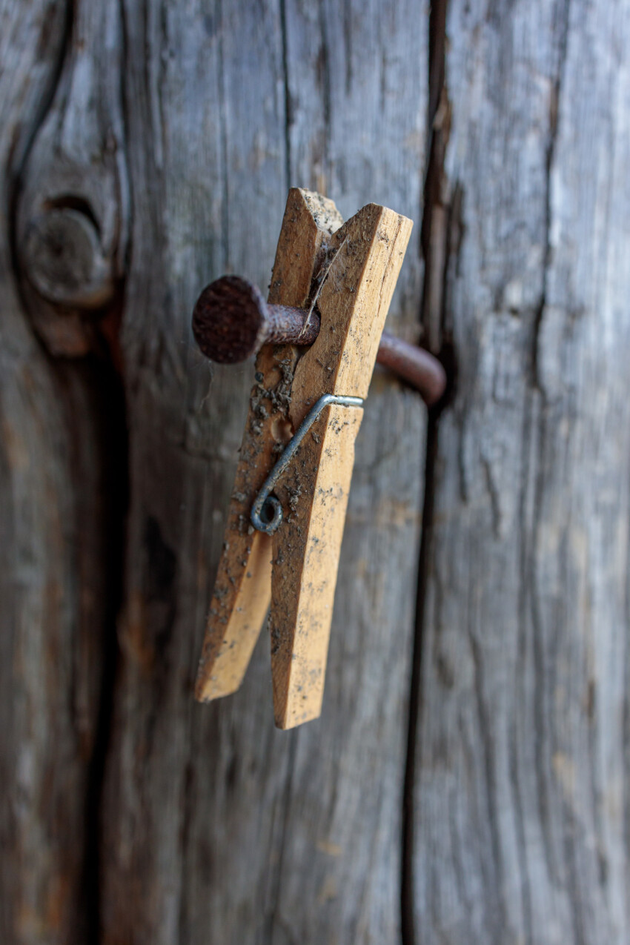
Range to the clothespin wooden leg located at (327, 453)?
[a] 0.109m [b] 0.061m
[a]
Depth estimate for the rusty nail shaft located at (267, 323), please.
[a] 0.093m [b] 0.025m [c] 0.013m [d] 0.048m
[a]
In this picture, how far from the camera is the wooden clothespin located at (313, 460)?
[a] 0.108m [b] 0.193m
[a]
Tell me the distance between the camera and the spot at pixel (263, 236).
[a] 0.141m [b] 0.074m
[a]
